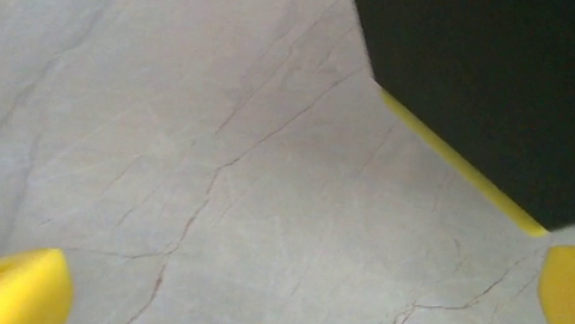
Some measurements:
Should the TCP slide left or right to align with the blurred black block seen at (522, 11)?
I'm going with right.

